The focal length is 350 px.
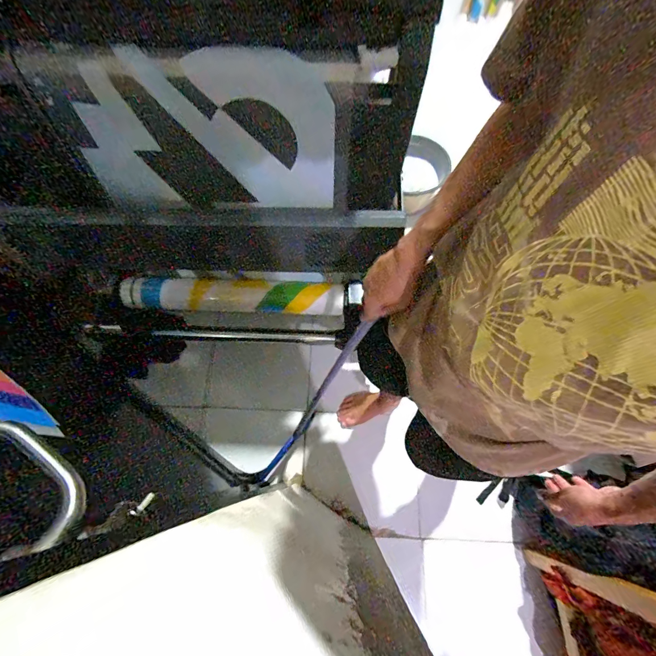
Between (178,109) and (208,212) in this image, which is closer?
(178,109)

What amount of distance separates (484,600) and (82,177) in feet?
5.423

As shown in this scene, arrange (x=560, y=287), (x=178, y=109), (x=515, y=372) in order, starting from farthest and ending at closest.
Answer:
1. (x=178, y=109)
2. (x=515, y=372)
3. (x=560, y=287)

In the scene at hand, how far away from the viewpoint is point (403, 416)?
127.9 centimetres

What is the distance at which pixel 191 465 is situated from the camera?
1167mm

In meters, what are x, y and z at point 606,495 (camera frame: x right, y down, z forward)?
(0.392, 0.237, 0.494)

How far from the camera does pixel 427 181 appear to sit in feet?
4.804

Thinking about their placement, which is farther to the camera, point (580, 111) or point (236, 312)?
point (236, 312)

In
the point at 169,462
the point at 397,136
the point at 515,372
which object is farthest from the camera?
the point at 169,462

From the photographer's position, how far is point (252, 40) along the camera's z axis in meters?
0.564

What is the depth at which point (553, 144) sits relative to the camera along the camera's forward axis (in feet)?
0.729

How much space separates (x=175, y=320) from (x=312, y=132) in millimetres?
689

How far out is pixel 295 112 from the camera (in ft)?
2.158

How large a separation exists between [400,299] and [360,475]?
35.39 inches

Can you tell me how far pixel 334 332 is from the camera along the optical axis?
1115 millimetres

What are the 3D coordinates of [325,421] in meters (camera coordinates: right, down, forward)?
(-0.009, 0.339, 1.269)

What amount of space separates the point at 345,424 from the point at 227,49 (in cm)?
107.6

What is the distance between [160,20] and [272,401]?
1.073 metres

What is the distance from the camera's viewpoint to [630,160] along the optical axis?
7.26 inches

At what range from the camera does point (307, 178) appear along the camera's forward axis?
75.5 centimetres

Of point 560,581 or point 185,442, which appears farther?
point 185,442

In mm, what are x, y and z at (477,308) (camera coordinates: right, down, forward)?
(149, -19, 348)

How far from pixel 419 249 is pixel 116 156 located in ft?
2.169
